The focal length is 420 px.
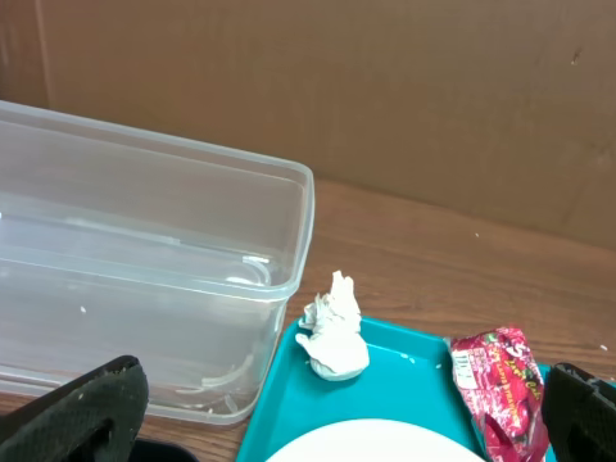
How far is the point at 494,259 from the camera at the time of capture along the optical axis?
509 mm

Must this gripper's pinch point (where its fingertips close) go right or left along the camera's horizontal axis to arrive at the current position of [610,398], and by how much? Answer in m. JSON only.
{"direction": "right", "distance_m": 0.047}

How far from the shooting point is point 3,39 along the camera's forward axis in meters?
0.619

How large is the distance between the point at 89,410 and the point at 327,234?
414 millimetres

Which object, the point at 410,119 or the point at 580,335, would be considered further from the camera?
the point at 410,119

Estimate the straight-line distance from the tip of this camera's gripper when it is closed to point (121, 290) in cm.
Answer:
16.3

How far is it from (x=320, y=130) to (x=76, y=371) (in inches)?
16.82

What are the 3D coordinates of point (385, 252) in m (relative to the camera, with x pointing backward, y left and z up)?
(-0.477, -0.090, -0.024)

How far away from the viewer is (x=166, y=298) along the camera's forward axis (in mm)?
241

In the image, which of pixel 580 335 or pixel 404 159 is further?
pixel 404 159

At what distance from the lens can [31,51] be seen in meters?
0.621

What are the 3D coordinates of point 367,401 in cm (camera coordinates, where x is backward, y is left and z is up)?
(-29.3, -4.3, -12.1)

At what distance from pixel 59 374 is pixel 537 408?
12.60 inches

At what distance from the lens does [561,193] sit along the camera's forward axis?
579 mm

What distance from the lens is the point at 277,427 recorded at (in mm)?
265

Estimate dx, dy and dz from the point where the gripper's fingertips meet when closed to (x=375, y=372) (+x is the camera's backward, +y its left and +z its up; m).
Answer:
(-0.222, -0.044, -0.075)

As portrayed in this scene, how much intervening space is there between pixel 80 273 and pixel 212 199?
7.23 inches

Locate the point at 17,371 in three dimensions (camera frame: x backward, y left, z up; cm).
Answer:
(-27.3, 17.9, -8.7)

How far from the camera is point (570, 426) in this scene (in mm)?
80

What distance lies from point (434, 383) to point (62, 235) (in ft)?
1.137

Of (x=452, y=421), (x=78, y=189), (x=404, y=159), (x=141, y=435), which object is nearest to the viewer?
(x=141, y=435)

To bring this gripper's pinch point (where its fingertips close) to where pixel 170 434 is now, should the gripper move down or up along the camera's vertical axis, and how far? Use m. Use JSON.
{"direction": "down", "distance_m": 0.087}

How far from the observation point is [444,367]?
330 millimetres

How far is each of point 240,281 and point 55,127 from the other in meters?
0.200

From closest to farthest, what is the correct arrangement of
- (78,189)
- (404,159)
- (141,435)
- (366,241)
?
1. (141,435)
2. (78,189)
3. (366,241)
4. (404,159)

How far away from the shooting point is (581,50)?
48.6 centimetres

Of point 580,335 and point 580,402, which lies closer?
point 580,402
